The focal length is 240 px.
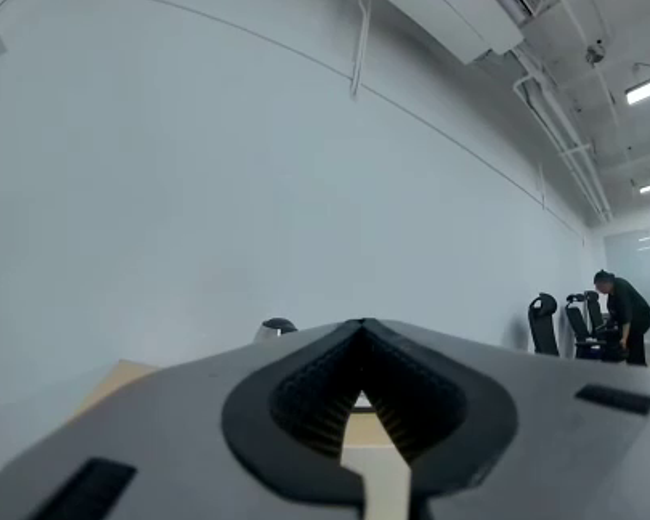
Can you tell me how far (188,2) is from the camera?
2.179 ft

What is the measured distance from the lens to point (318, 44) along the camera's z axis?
95.3 cm

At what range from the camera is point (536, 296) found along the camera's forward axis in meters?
1.77

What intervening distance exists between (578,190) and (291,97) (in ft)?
17.21

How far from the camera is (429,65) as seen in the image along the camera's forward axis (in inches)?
52.88

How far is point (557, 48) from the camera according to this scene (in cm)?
121.3

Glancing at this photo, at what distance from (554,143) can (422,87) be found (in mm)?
1882

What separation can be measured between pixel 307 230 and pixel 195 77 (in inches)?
29.90

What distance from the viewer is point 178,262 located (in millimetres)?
731

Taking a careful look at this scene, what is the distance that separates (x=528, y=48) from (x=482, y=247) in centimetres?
175.9

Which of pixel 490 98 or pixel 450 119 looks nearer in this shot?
pixel 450 119

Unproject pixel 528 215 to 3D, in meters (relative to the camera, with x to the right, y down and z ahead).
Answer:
(1.923, -0.330, 1.812)

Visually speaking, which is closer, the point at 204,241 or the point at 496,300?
the point at 204,241

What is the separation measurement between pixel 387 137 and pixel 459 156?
655 mm

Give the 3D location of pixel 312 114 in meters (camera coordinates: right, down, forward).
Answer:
(-0.069, -0.630, 0.934)

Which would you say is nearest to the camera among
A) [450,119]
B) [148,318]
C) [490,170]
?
[148,318]

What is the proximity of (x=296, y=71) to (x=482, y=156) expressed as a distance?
1.51m

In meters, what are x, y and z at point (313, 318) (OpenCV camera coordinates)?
(-0.042, 0.217, 0.912)

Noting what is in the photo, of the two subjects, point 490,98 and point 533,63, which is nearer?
point 533,63

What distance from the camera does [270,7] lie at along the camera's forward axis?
834 mm

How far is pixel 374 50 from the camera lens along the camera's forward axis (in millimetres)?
1116

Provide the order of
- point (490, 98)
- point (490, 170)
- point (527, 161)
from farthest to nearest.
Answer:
point (527, 161)
point (490, 98)
point (490, 170)

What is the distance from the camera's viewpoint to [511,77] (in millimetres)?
1727
